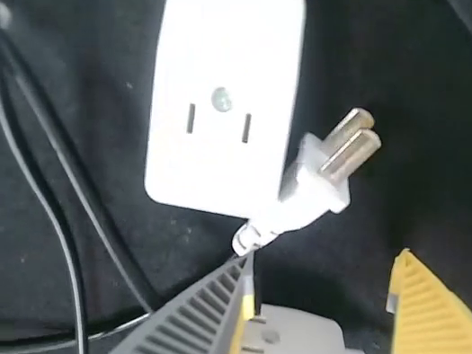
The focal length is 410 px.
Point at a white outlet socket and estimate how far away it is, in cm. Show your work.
Pixel: (225, 107)
Edges: (154, 90), (292, 106)
Size in pixels = sqrt((292 - 154)**2 + (106 - 90)**2) = 139 px
Actual size ~ 2.9 cm
Distance = focal length * actual size / size in pixels = 410 * 2.9 / 139 = 8.6 cm
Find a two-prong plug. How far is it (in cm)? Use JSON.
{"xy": [319, 182], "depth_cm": 9.6}
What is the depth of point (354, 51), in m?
0.10
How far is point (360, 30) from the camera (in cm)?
9.9
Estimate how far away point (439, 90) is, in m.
0.10
